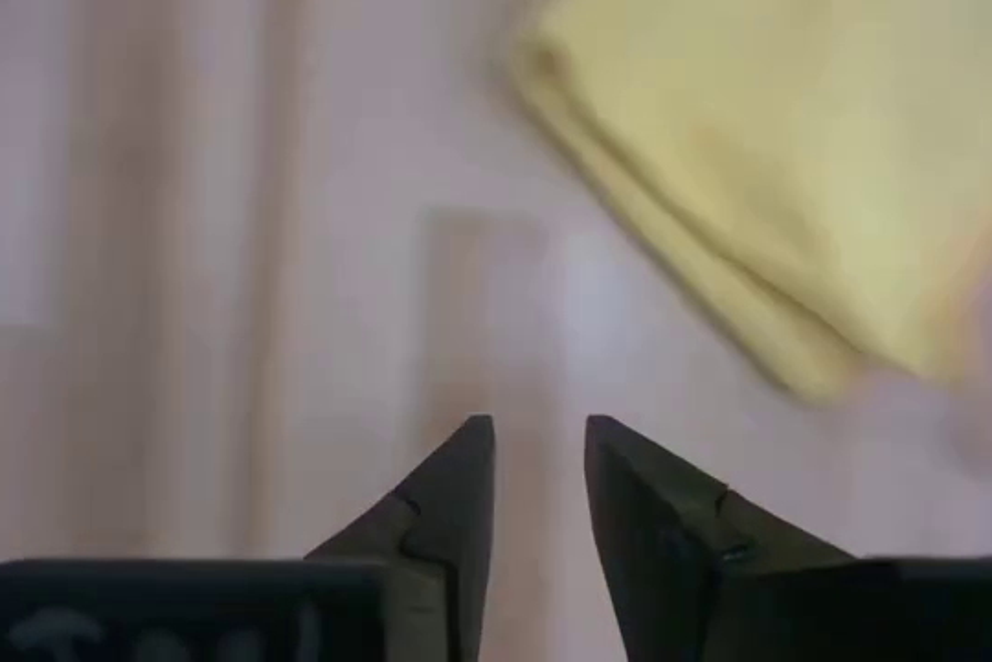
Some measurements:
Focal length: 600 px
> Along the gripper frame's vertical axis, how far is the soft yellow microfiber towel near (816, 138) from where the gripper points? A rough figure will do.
5 cm up.
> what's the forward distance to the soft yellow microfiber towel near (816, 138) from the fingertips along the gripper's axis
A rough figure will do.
Around 11 cm.
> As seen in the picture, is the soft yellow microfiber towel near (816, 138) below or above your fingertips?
Above.
